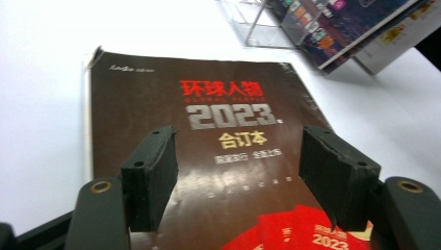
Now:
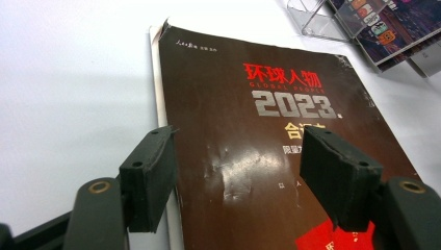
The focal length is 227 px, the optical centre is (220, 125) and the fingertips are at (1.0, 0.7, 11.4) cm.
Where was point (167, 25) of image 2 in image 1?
[101, 52]
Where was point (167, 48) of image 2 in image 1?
[100, 74]
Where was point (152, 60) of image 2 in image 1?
[83, 87]
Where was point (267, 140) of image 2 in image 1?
[200, 152]
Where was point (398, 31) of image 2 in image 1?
[335, 36]
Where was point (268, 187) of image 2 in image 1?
[197, 197]
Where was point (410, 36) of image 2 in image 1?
[345, 40]
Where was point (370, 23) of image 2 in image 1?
[311, 30]
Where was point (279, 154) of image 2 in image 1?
[211, 165]
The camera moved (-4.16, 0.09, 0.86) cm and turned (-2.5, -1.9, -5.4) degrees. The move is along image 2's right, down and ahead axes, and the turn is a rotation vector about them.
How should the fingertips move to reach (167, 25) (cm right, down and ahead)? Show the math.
Same point in image 1: (101, 52)
Lens distortion: small
With the camera's turn undone = (101, 52) rotated by (2.5, 1.9, 5.4) degrees = (116, 32)
Shift in x = 116 - 167 = -51 px
Pixels from centre = 116 - 220 = -104 px
Depth = (focal length · move right - pixels from centre · move ahead) / shift = (227 · (-4.16) - (-104) · 0.86) / (-51) = (-944.32 - (-89.44)) / (-51) = -854.88 / (-51) = 16.8 cm
Right of the camera = (x - centre x) · depth / focal length = (167 - 220) · 16.8 / 227 = -3.9 cm
Down from the camera = (y - centre y) · depth / focal length = (25 - 125) · 16.8 / 227 = -7.4 cm
From the fingertips = (right, down, depth) - fingertips = (-3.9, -7.4, 16.8) - (1.0, 0.7, 11.4) = (-4.9, -8.1, 5.4) cm
Is that point where the fingertips would close? no
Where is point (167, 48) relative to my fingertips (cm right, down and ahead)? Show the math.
Same point in image 1: (100, 74)
Lens distortion: small
With the camera's turn undone = (100, 74) rotated by (2.5, 1.9, 5.4) degrees = (114, 54)
Shift in x = 114 - 167 = -53 px
Pixels from centre = 114 - 220 = -106 px
Depth = (focal length · move right - pixels from centre · move ahead) / shift = (227 · (-4.16) - (-106) · 0.86) / (-53) = (-944.32 - (-91.16)) / (-53) = -853.16 / (-53) = 16.1 cm
Right of the camera = (x - centre x) · depth / focal length = (167 - 220) · 16.1 / 227 = -3.8 cm
Down from the camera = (y - centre y) · depth / focal length = (48 - 125) · 16.1 / 227 = -5.5 cm
From the fingertips = (right, down, depth) - fingertips = (-3.8, -5.5, 16.1) - (1.0, 0.7, 11.4) = (-4.8, -6.2, 4.7) cm
Is that point where the fingertips would close? no
